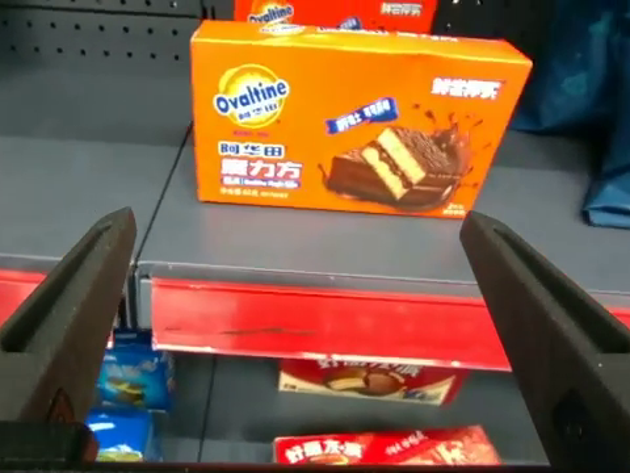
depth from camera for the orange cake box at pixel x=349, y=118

241mm

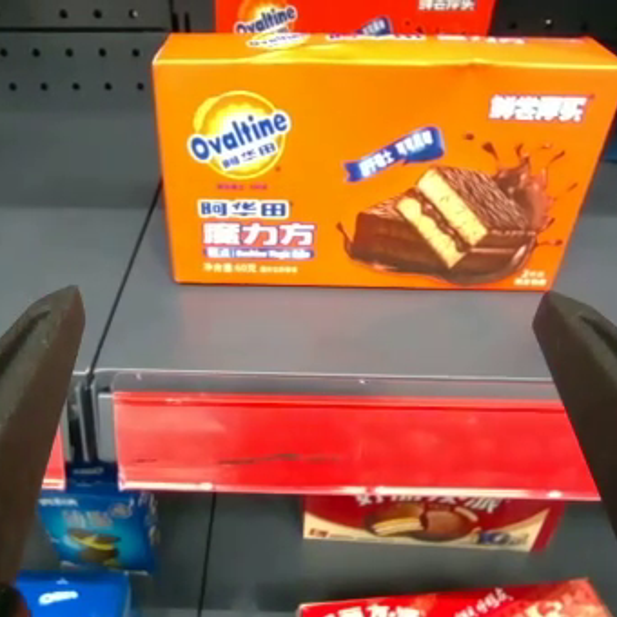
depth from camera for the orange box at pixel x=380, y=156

239mm

